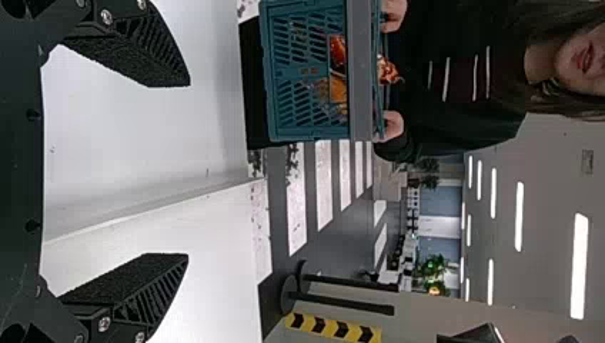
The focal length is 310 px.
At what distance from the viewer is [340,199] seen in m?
4.199

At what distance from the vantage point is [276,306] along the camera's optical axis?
8.114 ft

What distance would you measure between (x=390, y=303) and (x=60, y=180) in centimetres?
298.4

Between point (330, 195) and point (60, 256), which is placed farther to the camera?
point (330, 195)

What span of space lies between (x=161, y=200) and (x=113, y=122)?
4.99 inches

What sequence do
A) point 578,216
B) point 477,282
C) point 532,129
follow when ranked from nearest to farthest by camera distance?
1. point 578,216
2. point 532,129
3. point 477,282

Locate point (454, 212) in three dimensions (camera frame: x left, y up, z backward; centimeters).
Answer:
(-697.6, -194.0, -1416.8)

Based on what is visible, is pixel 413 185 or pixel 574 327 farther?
pixel 413 185

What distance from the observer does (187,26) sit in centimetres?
52.5

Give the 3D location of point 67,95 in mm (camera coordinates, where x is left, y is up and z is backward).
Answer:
(269, 86, -352)

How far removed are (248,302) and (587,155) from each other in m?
4.051

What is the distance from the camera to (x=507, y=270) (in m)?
6.280

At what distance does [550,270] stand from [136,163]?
5.420 metres

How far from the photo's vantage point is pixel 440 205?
14.426m

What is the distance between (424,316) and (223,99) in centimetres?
270.2

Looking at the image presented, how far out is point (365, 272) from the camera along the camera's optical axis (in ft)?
19.521

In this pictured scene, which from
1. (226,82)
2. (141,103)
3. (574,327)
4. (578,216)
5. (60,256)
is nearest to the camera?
(60,256)

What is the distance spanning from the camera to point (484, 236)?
8.705 meters

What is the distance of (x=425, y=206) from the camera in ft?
48.055

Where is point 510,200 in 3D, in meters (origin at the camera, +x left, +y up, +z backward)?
(-4.225, -0.627, -6.253)

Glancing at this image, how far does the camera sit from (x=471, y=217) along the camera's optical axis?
11065 millimetres

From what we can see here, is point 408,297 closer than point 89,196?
No

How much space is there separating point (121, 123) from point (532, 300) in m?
6.194
